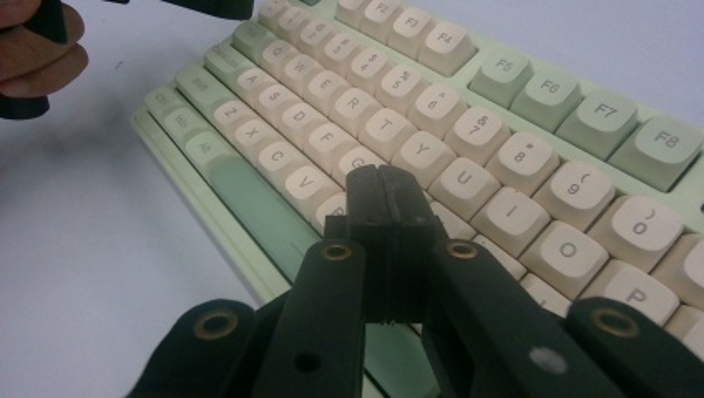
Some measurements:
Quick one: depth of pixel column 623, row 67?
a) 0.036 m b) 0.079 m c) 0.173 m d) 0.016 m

c

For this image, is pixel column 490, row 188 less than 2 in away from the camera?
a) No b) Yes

a

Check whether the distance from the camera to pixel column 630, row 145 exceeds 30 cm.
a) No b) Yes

a

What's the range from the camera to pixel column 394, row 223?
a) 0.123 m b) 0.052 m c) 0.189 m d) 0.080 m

d

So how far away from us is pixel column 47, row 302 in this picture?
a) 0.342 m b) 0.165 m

b

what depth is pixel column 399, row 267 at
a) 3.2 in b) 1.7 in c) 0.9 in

a

